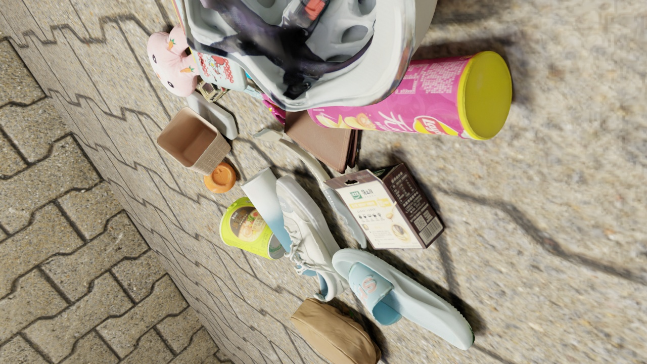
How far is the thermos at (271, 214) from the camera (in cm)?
86.4
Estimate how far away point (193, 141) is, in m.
0.837
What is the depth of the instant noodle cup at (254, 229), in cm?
95.4
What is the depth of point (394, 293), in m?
0.669
